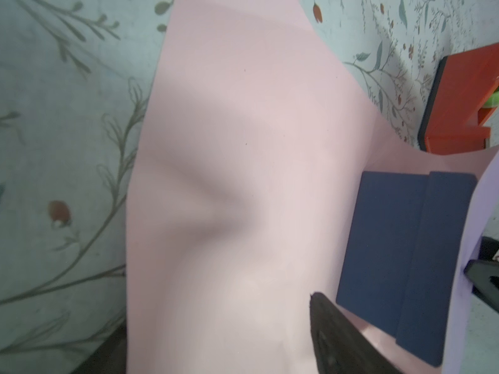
left or right the navy gift box at x=386, y=252 ... Right
the navy gift box at x=386, y=252 z distance from camera ... 17.3 cm
